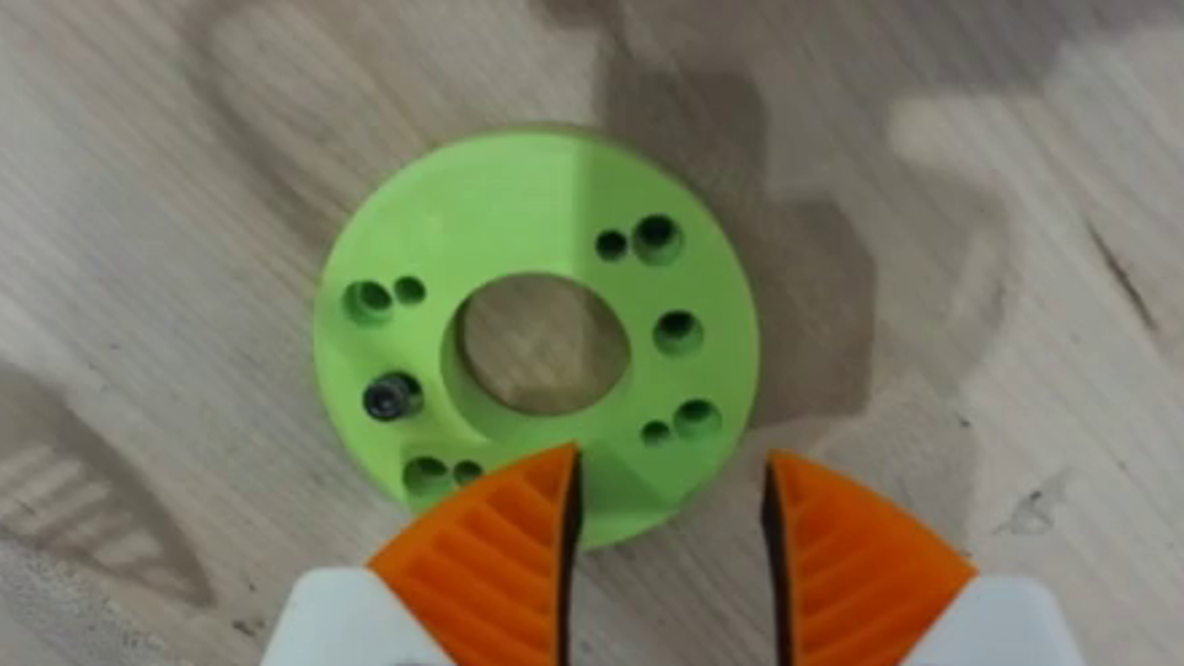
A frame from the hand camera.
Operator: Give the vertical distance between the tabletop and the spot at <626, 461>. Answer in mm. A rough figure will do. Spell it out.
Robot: eighteen millimetres
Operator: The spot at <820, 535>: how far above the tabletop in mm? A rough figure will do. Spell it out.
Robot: ninety-five millimetres
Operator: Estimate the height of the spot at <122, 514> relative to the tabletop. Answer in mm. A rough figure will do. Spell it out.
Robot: zero millimetres
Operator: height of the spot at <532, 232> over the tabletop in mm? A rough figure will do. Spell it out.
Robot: eighteen millimetres
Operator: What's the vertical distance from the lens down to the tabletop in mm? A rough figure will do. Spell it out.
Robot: one hundred ninety-four millimetres
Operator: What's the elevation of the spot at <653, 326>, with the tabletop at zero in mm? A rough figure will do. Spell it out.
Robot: nineteen millimetres
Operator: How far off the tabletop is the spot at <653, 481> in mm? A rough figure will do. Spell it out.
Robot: eighteen millimetres
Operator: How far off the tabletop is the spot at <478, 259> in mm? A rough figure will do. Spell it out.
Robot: eighteen millimetres
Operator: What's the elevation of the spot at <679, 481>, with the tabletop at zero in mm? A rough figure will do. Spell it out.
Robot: eighteen millimetres
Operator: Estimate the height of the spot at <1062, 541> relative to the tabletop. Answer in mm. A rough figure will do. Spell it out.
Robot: zero millimetres
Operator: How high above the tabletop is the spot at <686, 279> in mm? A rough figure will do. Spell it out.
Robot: eighteen millimetres
